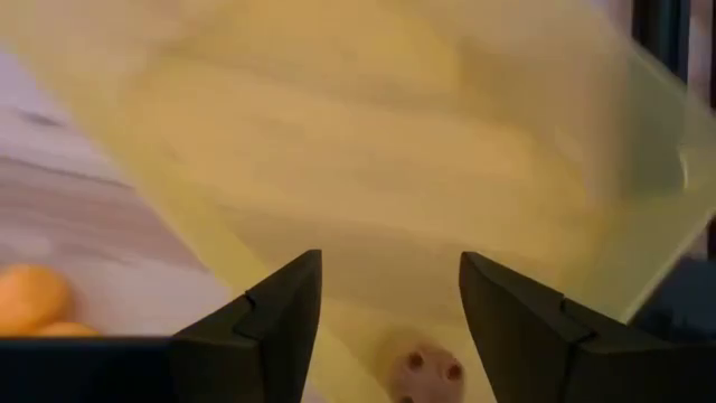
What depth would a depth sensor at the camera report for the spot at pixel column 122, row 300? I need it in centimeters.
=> 18.1
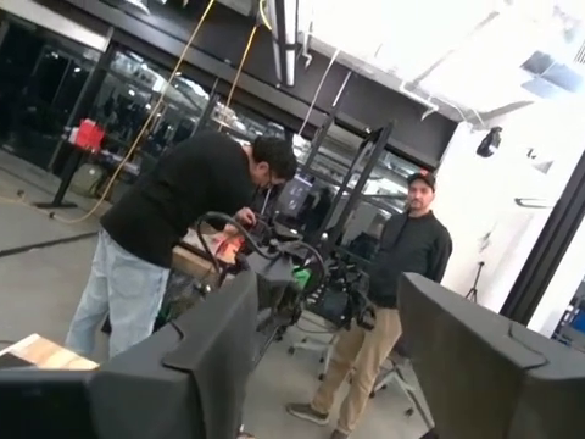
What depth would a depth sensor at the camera report for the spot at pixel column 140, row 257? I need it in centimeters.
=> 134.6
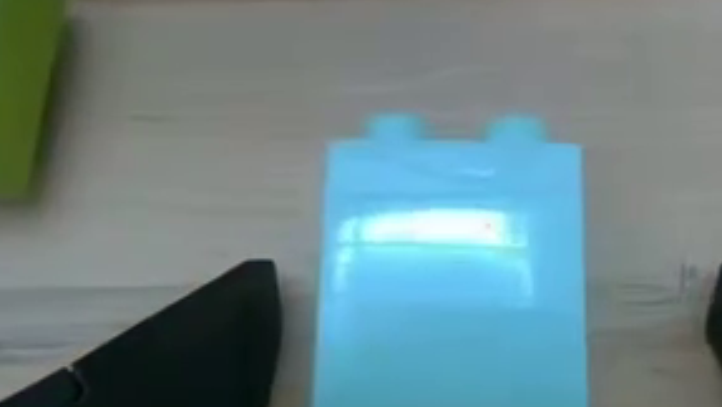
What depth would a depth sensor at the camera report for the spot at pixel column 212, row 360? I need it in centimeters.
=> 8.3
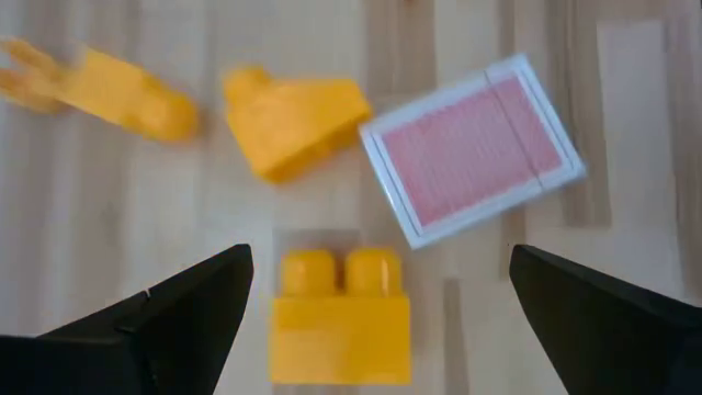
What depth would a depth sensor at the camera report for the spot at pixel column 638, row 81? I need it in centimeters.
=> 18.9
